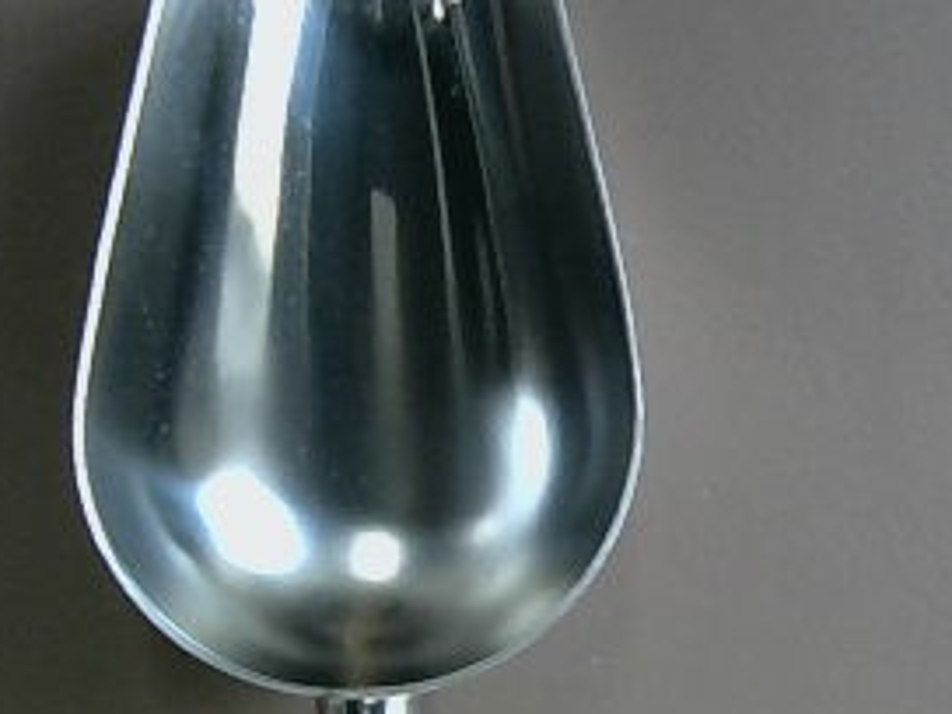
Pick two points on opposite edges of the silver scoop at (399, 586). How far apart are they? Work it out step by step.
True span ≈ 7.7 cm
Endpoints: (124, 586), (582, 586)
Span in pixels = 582 - 124 = 458 px
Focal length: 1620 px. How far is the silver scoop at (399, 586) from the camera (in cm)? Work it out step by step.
Distance = focal length * true span / span in pixels = 1620 * 7.7 / 458 = 27.2 cm
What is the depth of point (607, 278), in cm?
28.3
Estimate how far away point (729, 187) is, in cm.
31.5
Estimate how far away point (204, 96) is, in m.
0.285
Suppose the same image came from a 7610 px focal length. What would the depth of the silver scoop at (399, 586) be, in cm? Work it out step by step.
Distance = focal length * true span / span in pixels = 7610 * 7.7 / 458 = 127.9 cm
